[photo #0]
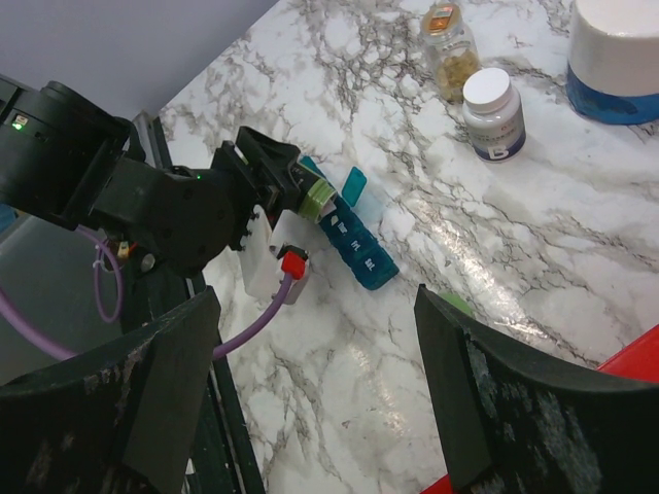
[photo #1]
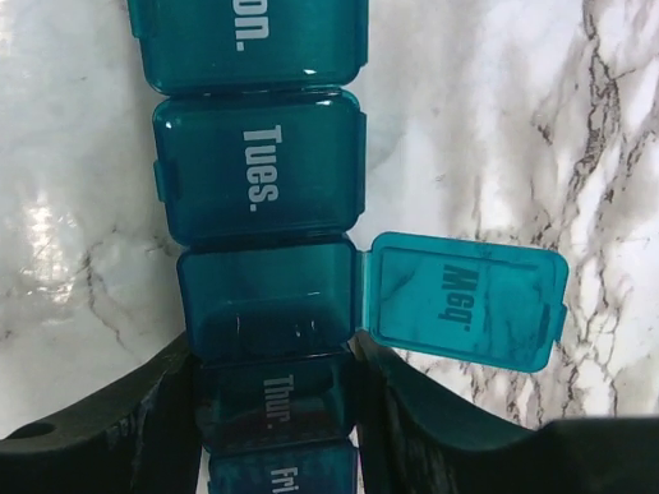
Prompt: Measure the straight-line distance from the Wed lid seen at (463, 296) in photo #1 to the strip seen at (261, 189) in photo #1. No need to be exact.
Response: 5 cm.

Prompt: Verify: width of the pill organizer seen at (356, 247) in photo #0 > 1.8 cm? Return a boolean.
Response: True

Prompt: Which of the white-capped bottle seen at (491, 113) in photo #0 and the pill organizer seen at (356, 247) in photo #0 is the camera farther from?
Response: The pill organizer.

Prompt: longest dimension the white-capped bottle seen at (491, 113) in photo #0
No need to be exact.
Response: 9 cm.

